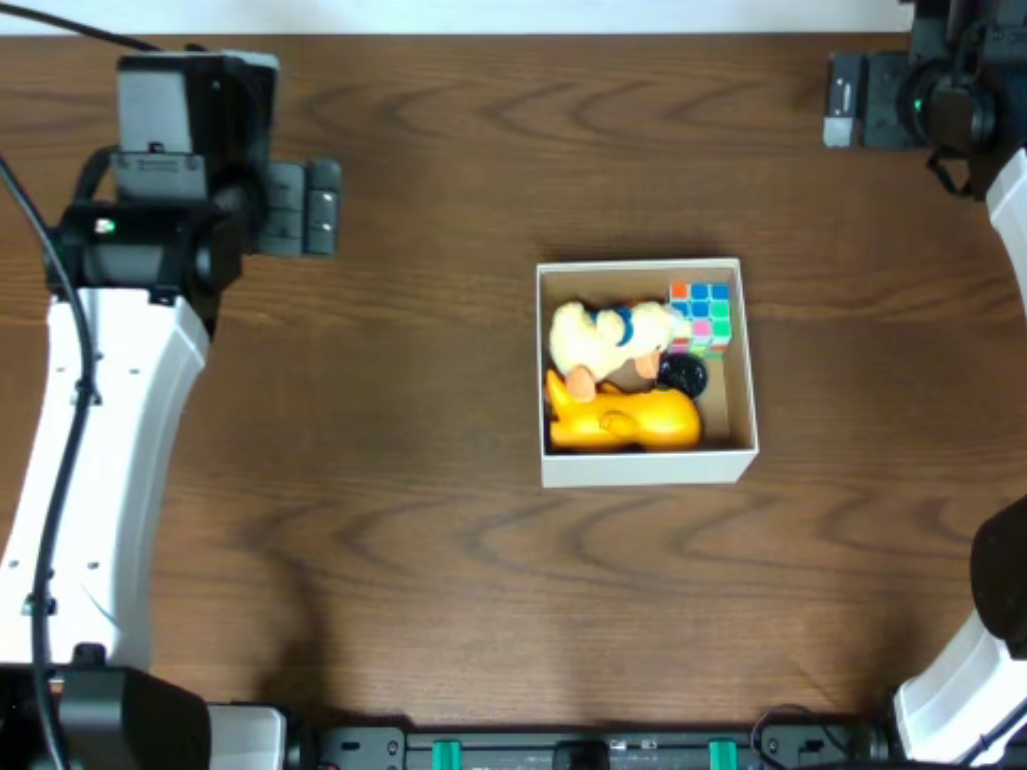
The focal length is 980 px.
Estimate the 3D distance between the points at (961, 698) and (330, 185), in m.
0.531
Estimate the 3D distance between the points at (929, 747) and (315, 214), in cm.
55.0
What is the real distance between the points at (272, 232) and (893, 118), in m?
0.444
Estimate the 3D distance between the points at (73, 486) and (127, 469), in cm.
2.3
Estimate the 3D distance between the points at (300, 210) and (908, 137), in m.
0.433
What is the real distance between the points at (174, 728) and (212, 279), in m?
0.220
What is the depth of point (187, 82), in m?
0.524
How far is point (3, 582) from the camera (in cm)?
41.4
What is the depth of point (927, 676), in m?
0.652
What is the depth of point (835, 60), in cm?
70.2
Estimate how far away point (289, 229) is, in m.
0.669
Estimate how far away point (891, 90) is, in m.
0.689
